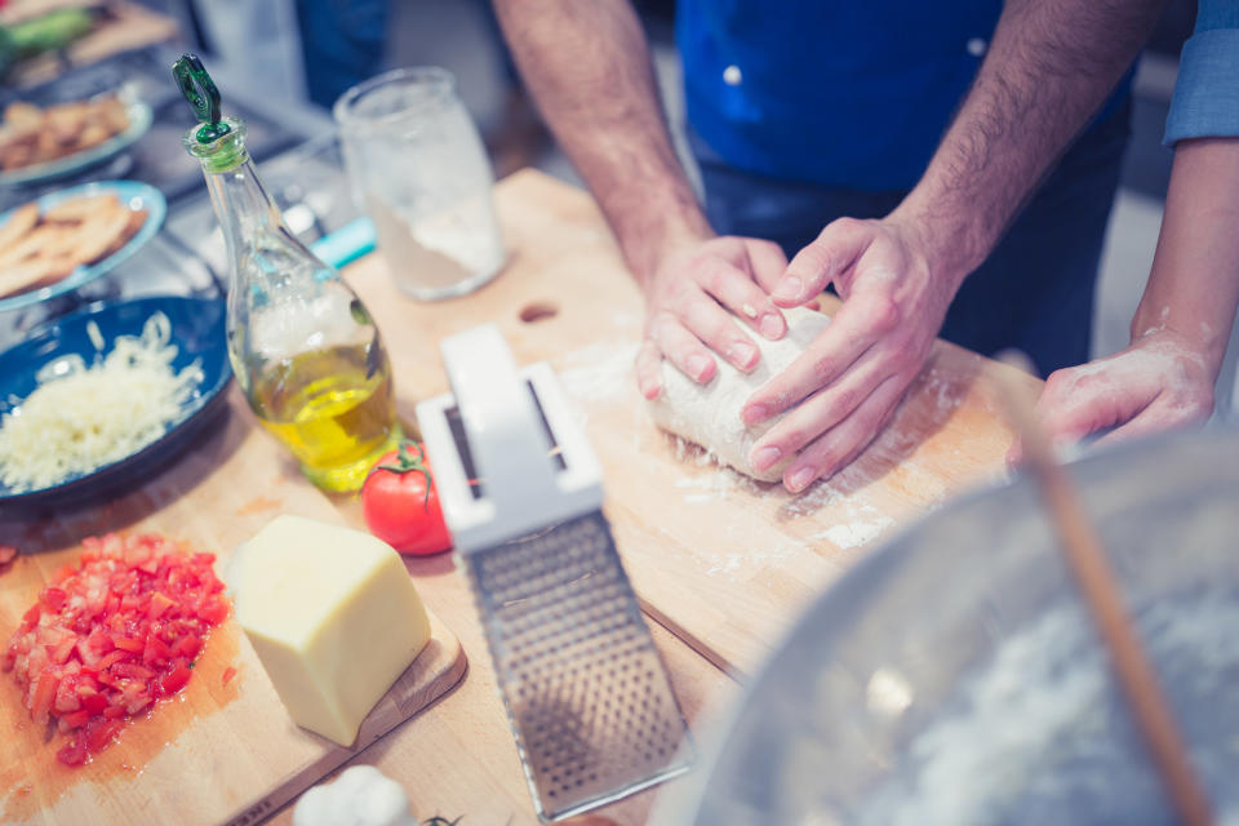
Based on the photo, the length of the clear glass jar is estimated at 6.8 in.
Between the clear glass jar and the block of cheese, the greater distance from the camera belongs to the clear glass jar.
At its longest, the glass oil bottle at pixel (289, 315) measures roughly 10.8 in.
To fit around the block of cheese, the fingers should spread 3.2 in.
